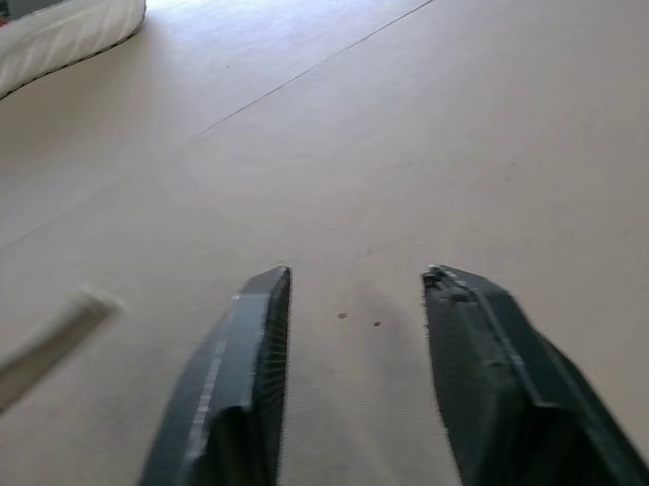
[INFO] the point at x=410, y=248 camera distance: 5.6 inches
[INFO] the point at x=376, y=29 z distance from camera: 10.1 inches
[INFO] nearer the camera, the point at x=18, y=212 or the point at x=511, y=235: the point at x=511, y=235
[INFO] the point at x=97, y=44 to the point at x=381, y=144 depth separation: 5.7 inches
